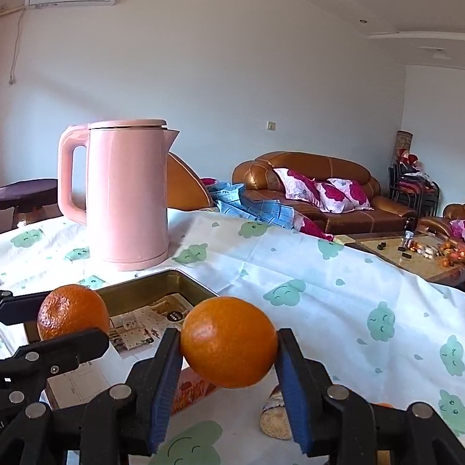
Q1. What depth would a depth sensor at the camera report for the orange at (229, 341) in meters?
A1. 0.100

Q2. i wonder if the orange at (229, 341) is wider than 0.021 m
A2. Yes.

